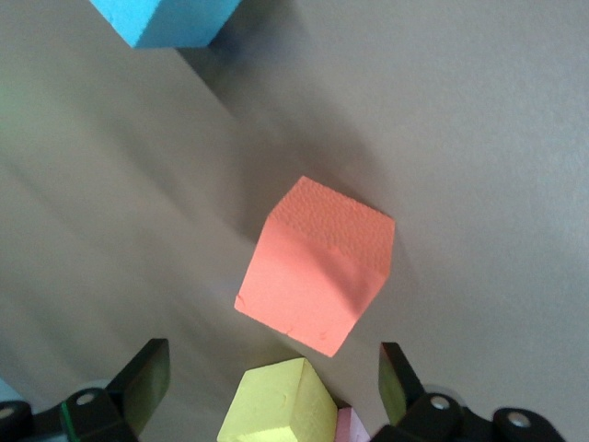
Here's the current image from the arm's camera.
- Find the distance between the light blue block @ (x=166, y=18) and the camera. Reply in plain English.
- The light blue block @ (x=166, y=18) is at a depth of 14.2 centimetres.
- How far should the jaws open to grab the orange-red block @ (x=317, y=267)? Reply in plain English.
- For the orange-red block @ (x=317, y=267), the width is 5.9 centimetres.
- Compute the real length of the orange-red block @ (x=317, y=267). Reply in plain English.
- Measured along its longest side, the orange-red block @ (x=317, y=267) is about 8.3 centimetres.
